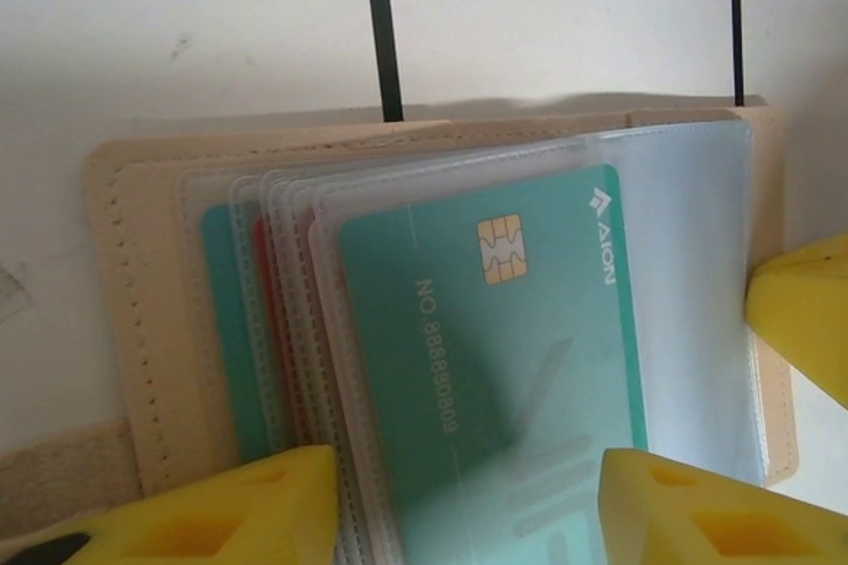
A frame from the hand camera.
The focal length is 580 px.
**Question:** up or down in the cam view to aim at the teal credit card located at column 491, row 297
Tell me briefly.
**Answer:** The answer is up.

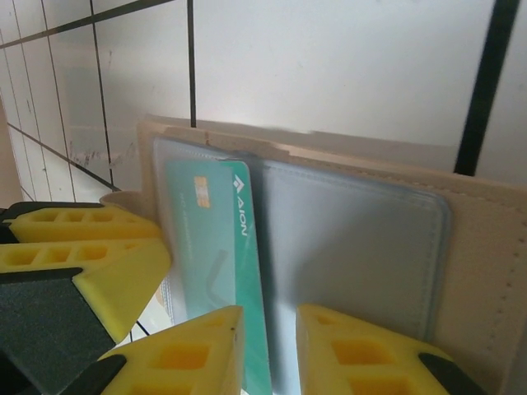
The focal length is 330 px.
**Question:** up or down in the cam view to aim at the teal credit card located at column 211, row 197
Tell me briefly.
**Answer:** The answer is up.

